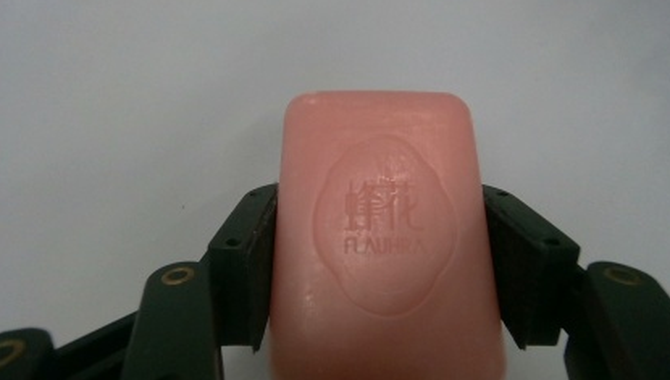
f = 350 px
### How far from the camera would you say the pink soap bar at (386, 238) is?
Roughly 7.3 centimeters

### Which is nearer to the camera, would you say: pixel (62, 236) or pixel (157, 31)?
Pixel (62, 236)

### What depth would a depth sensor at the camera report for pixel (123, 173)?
Roughly 12.5 centimeters

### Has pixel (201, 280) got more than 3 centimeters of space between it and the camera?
Yes

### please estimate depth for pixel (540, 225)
Roughly 7.3 centimeters

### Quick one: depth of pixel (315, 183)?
Roughly 7.7 centimeters

